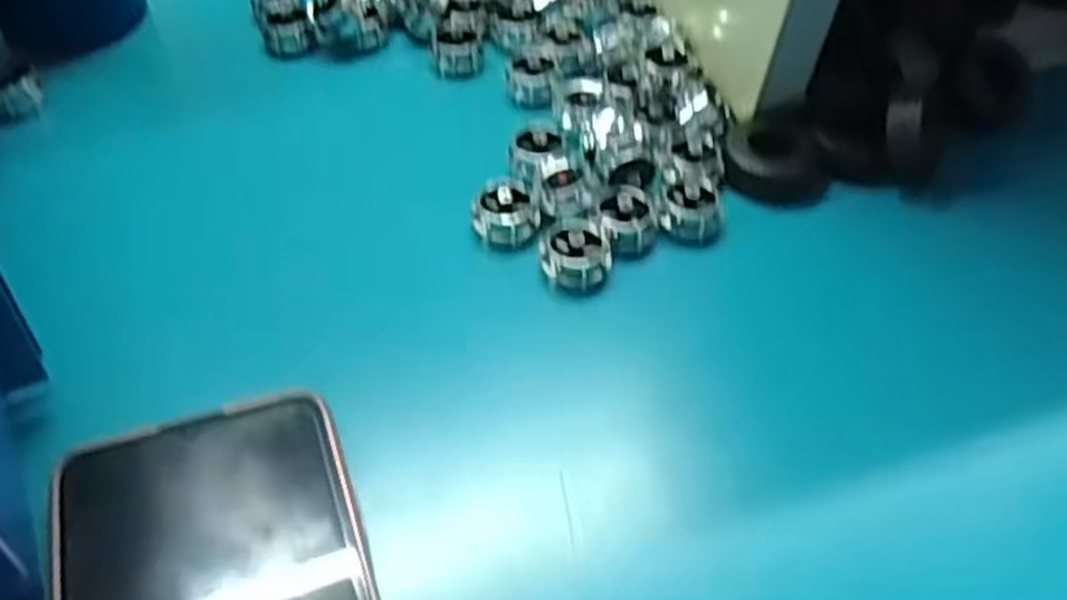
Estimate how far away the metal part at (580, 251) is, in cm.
32.6
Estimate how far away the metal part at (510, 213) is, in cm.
34.1
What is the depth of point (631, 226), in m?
0.330
